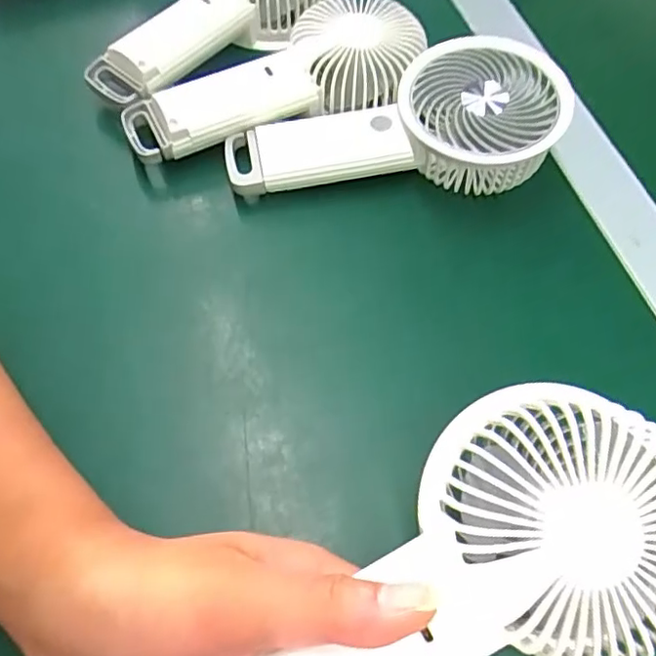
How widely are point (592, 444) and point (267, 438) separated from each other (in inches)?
5.49

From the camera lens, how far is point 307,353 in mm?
288

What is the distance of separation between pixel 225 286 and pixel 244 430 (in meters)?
0.079

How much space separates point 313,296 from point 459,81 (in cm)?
14.6

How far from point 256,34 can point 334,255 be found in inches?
6.76

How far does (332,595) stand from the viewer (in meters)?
0.171

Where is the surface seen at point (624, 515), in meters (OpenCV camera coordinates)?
(0.089, 0.056, 0.178)

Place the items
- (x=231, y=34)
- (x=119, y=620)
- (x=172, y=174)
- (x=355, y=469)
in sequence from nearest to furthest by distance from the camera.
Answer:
1. (x=119, y=620)
2. (x=355, y=469)
3. (x=172, y=174)
4. (x=231, y=34)

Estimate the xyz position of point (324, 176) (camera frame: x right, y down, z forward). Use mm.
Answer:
(-2, -83, 328)

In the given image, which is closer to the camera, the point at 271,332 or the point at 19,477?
the point at 19,477

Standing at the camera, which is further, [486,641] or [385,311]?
[385,311]

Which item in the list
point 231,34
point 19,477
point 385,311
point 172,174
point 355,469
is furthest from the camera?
point 231,34

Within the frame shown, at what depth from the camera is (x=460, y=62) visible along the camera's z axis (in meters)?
0.334

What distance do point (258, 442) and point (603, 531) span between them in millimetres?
147

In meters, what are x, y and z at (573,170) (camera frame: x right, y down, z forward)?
(0.137, -0.088, 0.332)

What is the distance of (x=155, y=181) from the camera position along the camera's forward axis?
1.110ft

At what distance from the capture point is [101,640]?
175mm

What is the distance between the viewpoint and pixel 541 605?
174 mm

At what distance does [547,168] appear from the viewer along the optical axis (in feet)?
1.119

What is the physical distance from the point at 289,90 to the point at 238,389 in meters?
0.175

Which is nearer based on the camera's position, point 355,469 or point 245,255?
point 355,469

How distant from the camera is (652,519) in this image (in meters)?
0.178

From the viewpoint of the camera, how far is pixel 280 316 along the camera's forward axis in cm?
29.5
